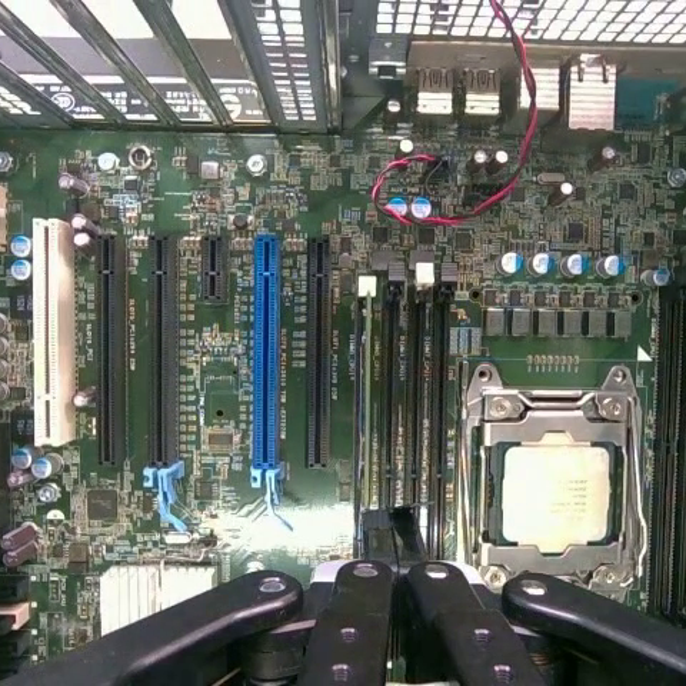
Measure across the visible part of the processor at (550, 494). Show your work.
Real size: about 4.5 cm
Endpoints: (502, 494), (610, 494)
Size in the image = 610 - 502 = 108 px
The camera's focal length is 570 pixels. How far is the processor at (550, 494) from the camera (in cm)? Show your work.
Depth = focal length * real size / size in the image = 570 * 4.5 / 108 = 23.8 cm
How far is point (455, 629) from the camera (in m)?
0.086
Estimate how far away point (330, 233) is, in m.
0.227
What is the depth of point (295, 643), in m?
0.096
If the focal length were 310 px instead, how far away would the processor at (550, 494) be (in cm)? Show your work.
Depth = focal length * real size / size in the image = 310 * 4.5 / 108 = 12.9 cm
